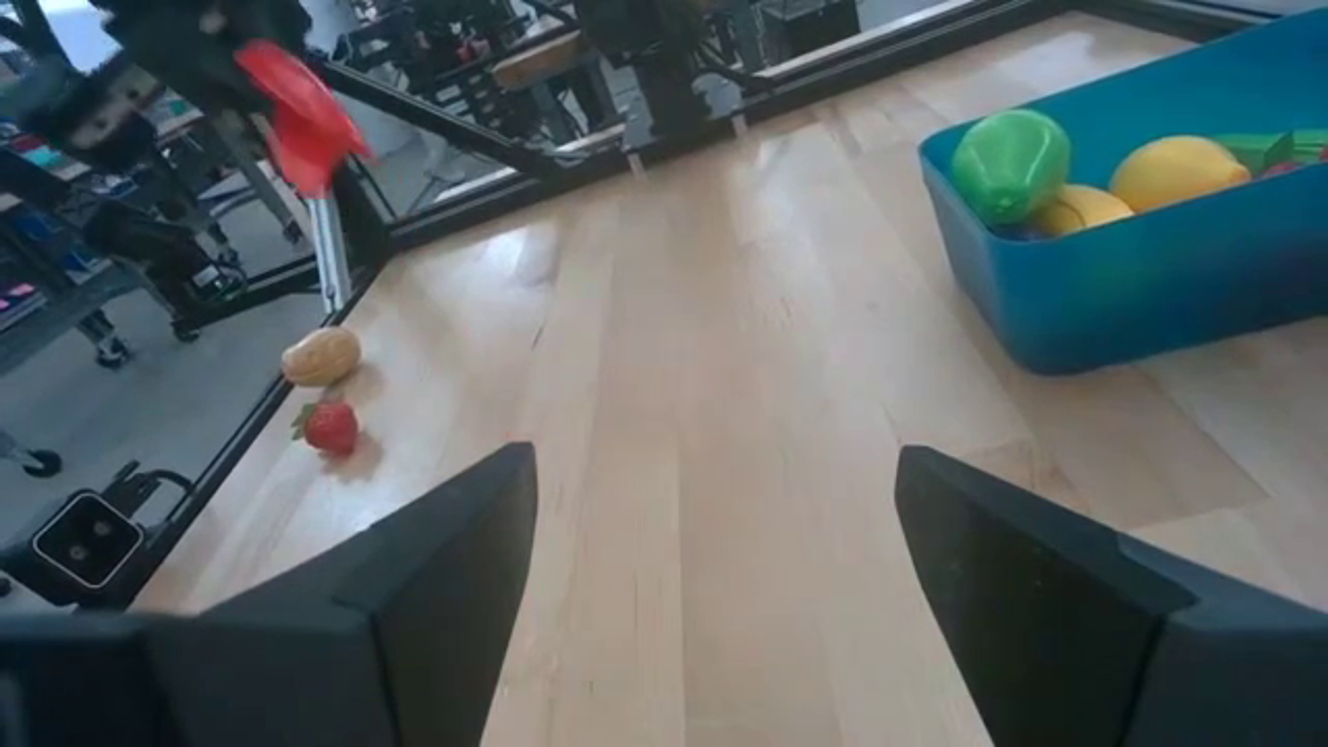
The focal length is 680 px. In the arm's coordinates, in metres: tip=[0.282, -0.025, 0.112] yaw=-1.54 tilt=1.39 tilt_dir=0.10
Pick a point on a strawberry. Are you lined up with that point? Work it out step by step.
Strawberry: pixel (324, 424)
Where the gripper would land, going straight down: below the picture
Offset right in the picture ~ -0.268 m
Offset up in the picture ~ 0.255 m
Picture right, in the arm's axes = (cos(yaw), sin(yaw)) = (cos(-1.54), sin(-1.54)) = (0.031, -1.000)
Picture up, in the arm's axes = (-sin(yaw), cos(yaw)) = (1.000, 0.031)
Move = offset right * picture right + offset up * picture up = -0.268 * (0.031, -1.000) + 0.255 * (1.000, 0.031) = (0.247, 0.276) m
New position = tip + move = (0.282, -0.025) + (0.247, 0.276) = (0.529, 0.251) m
Length of the move = sqrt(0.247**2 + 0.276**2) = 0.370 m
Lined up (within 0.02 m)? 0.370 >= 0.02, so no
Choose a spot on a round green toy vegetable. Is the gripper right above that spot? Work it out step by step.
Round green toy vegetable: pixel (1011, 154)
Where the gripper would land, going straight down: below the picture
Offset right in the picture ~ 0.132 m
Offset up in the picture ~ 0.214 m
Picture right, in the arm's axes = (cos(yaw), sin(yaw)) = (cos(-1.54), sin(-1.54)) = (0.031, -1.000)
Picture up, in the arm's axes = (-sin(yaw), cos(yaw)) = (1.000, 0.031)
Move = offset right * picture right + offset up * picture up = 0.132 * (0.031, -1.000) + 0.214 * (1.000, 0.031) = (0.218, -0.125) m
New position = tip + move = (0.282, -0.025) + (0.218, -0.125) = (0.500, -0.150) m
Length of the move = sqrt(0.218**2 + (-0.125)**2) = 0.251 m
Lined up (within 0.02 m)? 0.251 >= 0.02, so no
